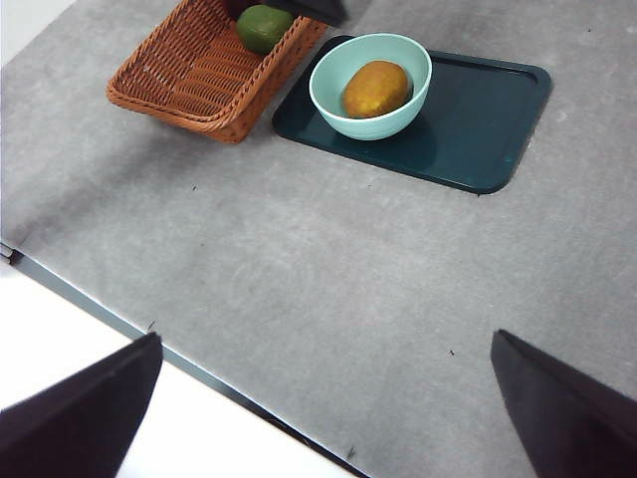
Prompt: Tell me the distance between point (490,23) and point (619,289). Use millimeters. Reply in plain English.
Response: The distance is about 336mm.

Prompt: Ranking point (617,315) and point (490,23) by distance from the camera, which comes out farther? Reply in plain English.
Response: It's point (490,23).

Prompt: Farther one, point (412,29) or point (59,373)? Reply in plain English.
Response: Point (412,29), by depth.

